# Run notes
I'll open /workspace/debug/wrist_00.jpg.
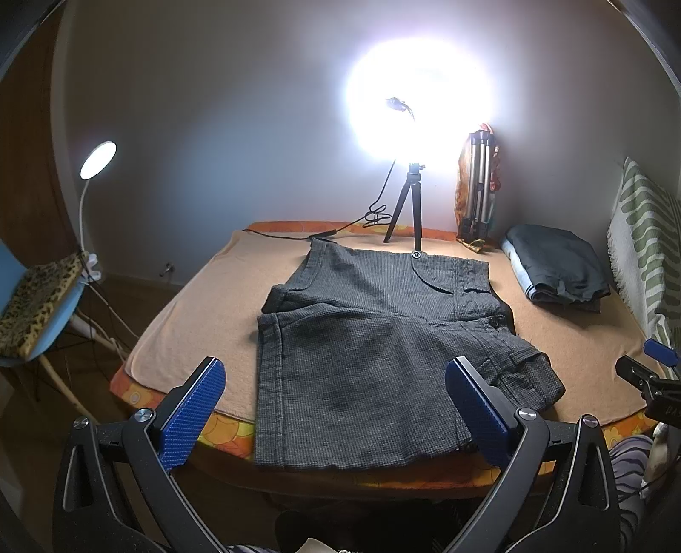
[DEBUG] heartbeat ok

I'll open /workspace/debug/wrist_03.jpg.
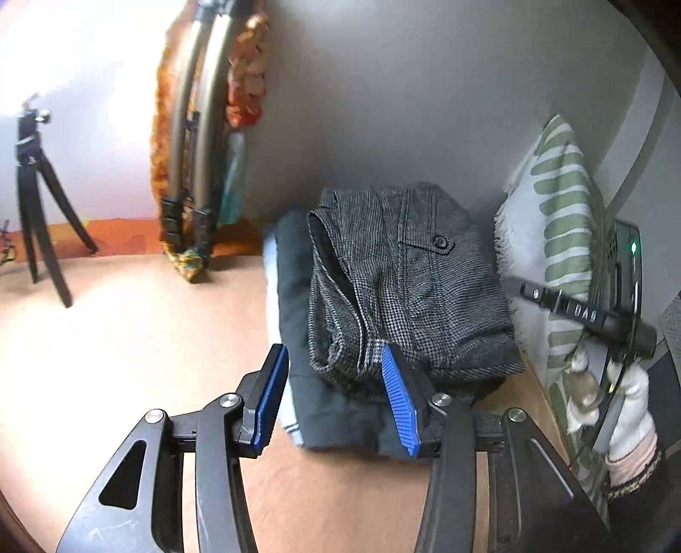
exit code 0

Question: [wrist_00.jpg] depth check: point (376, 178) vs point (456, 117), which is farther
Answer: point (376, 178)

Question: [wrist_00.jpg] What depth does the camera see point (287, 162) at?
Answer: 66.0 cm

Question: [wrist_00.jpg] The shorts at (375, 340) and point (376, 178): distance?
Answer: 47.1 cm

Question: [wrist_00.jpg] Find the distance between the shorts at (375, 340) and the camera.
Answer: 32.7 cm

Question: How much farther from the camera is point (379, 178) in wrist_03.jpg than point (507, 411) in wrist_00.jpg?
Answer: 30.7 cm

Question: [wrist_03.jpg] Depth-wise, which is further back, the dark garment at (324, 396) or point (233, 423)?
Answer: the dark garment at (324, 396)

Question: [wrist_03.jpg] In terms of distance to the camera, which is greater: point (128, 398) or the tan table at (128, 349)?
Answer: the tan table at (128, 349)

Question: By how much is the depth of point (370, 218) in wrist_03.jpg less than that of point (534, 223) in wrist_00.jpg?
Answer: 33.0 cm

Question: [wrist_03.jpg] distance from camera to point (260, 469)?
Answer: 16.1 cm

